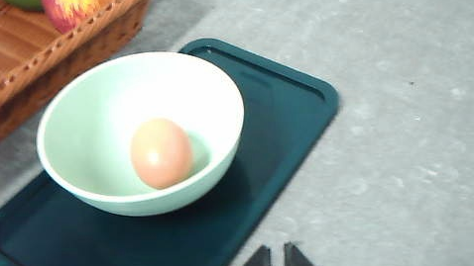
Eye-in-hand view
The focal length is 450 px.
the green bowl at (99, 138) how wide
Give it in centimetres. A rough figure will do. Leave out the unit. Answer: 13
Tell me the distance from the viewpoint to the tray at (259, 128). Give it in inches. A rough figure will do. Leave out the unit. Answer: 15
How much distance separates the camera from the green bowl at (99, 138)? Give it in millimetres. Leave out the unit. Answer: 327
